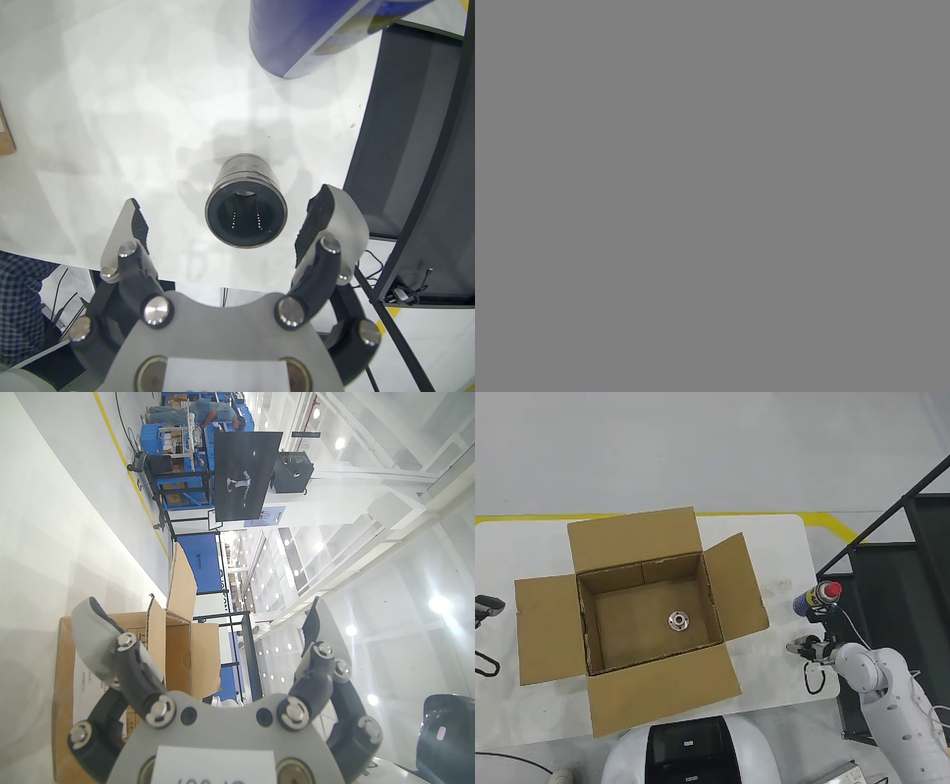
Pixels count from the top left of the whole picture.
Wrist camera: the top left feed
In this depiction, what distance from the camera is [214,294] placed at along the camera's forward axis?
1.951ft

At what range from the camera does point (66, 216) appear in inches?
8.56

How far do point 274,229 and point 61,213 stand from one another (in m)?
0.27

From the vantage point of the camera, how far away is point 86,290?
2.063 feet

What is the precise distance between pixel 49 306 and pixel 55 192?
1990 millimetres

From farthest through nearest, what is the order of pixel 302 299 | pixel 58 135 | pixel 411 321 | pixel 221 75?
pixel 411 321
pixel 58 135
pixel 221 75
pixel 302 299

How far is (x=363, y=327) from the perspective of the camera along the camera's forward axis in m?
0.06

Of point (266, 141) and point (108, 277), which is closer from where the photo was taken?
point (108, 277)

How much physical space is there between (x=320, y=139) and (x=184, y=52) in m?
0.13

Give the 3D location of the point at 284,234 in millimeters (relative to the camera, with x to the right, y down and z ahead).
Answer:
(57, 49, 191)

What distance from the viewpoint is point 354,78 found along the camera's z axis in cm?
13.0

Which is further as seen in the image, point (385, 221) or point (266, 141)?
point (385, 221)

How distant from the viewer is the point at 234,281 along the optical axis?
228 millimetres

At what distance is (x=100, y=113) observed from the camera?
16.3 cm

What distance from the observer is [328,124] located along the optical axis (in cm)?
14.5

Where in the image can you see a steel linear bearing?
[244,200]

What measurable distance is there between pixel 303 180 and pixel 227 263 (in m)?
0.13

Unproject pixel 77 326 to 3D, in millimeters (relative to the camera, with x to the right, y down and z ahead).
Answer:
(-57, 51, 60)
